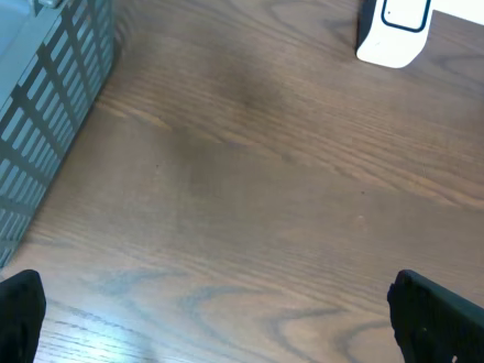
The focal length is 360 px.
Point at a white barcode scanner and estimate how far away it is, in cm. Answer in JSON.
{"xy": [398, 6], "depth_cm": 52.7}
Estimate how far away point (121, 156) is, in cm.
49.0
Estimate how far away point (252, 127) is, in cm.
52.7
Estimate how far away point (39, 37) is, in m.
0.26
